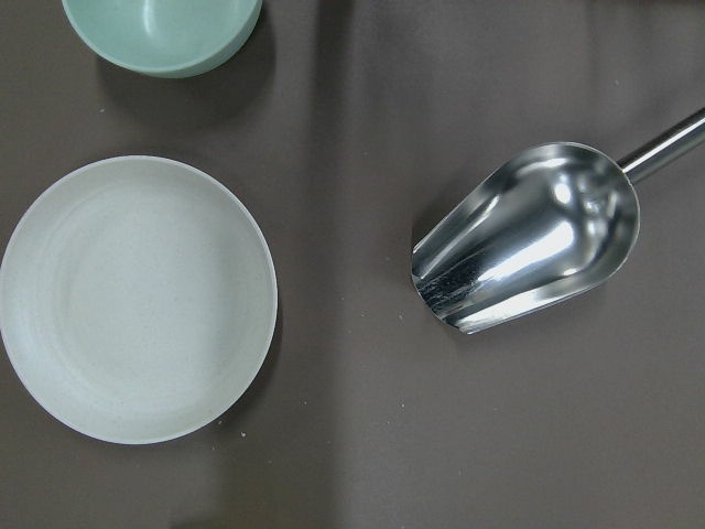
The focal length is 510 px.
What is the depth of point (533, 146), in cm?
36.1
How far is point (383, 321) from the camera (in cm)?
36.4
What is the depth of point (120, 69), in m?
0.38
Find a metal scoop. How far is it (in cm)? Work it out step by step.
Location: (546, 228)
Edge pixels: (539, 147), (595, 286)
Span in pixels = sqrt((595 - 539)^2 + (286 - 147)^2) = 150 px
Physical span ≈ 9.5 cm
Depth = focal length * physical span / span in pixels = 510 * 9.5 / 150 = 32.3 cm
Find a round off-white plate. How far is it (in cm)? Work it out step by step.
Location: (138, 283)
Edge pixels: (138, 157), (138, 443)
Span in pixels = 443 - 157 = 286 px
Physical span ≈ 20.1 cm
Depth = focal length * physical span / span in pixels = 510 * 20.1 / 286 = 35.8 cm
